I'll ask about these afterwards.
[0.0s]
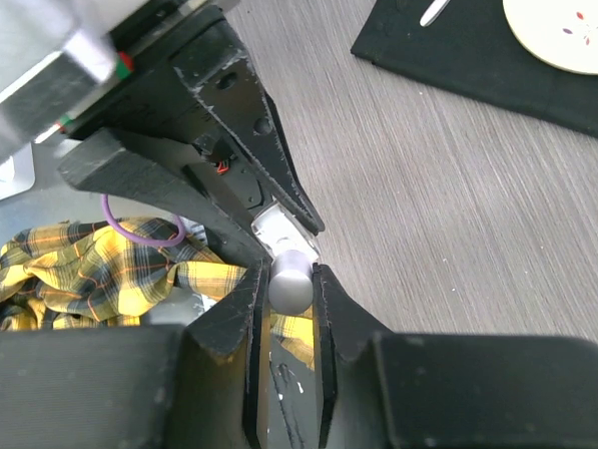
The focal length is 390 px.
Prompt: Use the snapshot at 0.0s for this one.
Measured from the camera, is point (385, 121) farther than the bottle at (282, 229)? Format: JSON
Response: {"estimate": true}

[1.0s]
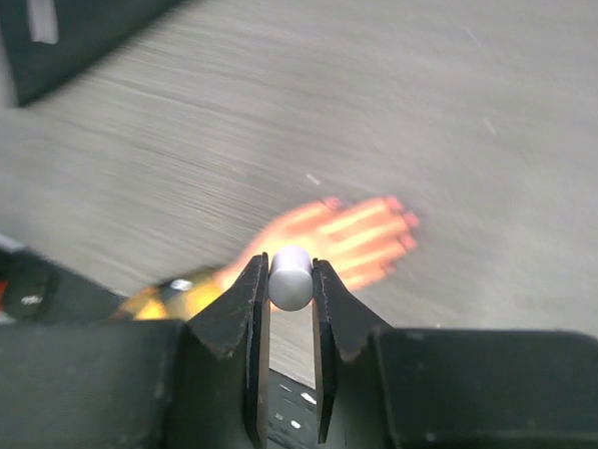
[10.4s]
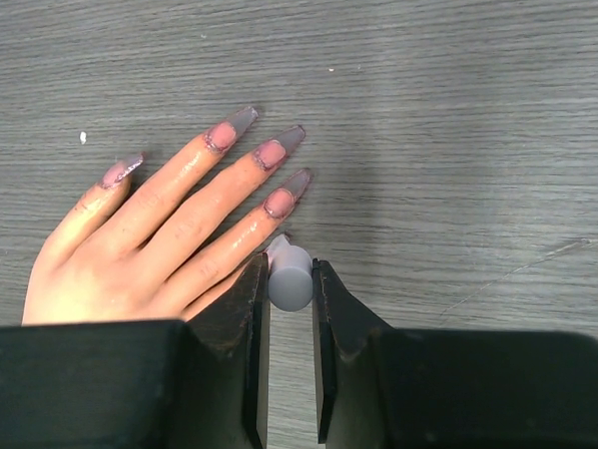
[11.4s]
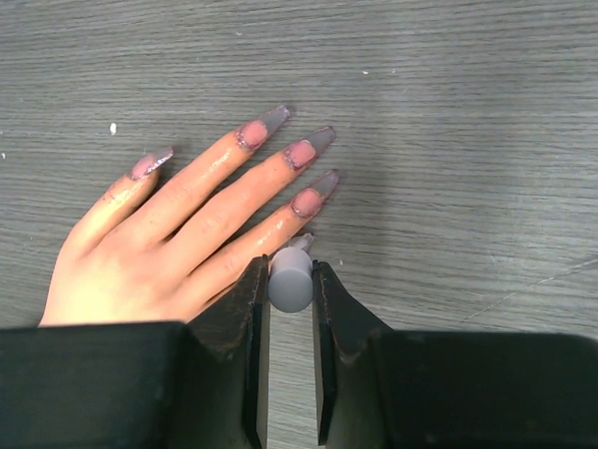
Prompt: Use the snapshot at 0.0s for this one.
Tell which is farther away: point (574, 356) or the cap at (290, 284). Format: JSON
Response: {"estimate": "cap at (290, 284)"}

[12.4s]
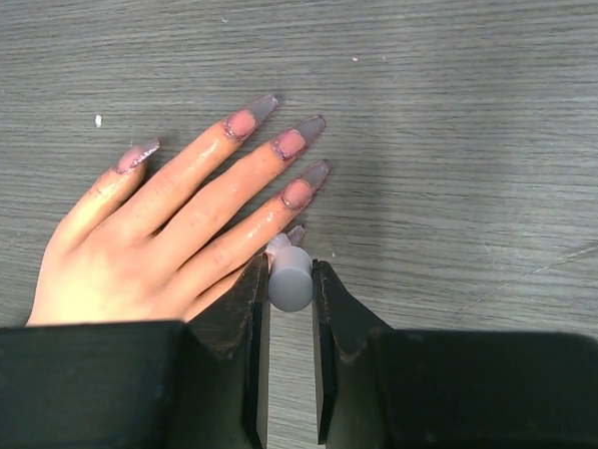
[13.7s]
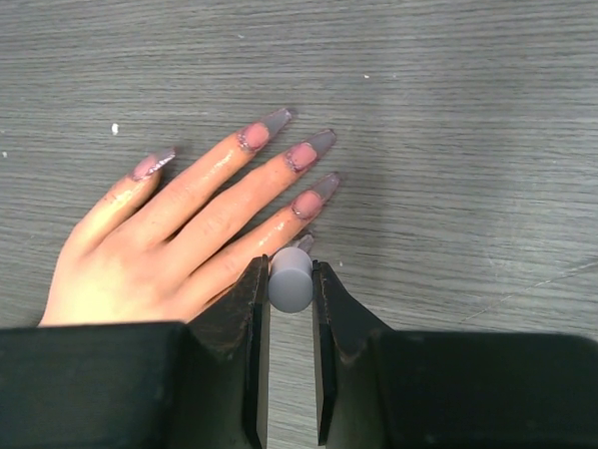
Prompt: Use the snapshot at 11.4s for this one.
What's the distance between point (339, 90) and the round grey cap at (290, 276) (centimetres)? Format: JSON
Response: {"estimate_cm": 8}

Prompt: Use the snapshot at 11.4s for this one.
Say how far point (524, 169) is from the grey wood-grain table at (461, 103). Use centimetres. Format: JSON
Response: {"estimate_cm": 3}

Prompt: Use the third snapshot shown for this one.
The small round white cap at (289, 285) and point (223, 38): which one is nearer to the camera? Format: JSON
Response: {"estimate": "small round white cap at (289, 285)"}

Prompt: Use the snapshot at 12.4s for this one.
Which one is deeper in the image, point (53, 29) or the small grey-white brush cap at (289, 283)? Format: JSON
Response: {"estimate": "point (53, 29)"}

